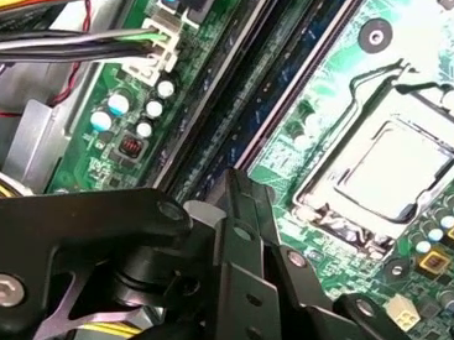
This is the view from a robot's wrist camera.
Estimate depth: the processor socket seen at (x=402, y=148). Use centimeters.
About 19.0 cm from the camera.

how long the processor socket seen at (x=402, y=148) is? Use centimeters.
Looks like 7.1 cm.

